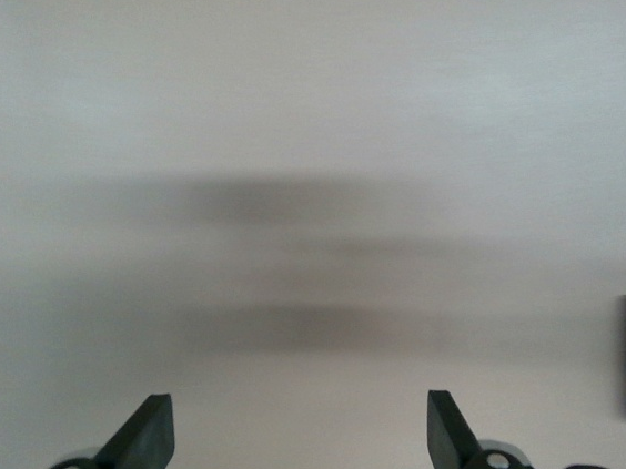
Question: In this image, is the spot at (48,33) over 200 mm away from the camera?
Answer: yes

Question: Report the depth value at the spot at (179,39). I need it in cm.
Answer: 25.2 cm

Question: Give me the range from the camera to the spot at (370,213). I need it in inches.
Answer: 10.1 in

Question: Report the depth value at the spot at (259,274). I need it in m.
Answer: 0.275 m

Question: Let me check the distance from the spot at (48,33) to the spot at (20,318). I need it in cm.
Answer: 19.1 cm

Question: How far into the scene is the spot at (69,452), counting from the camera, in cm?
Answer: 32.5 cm

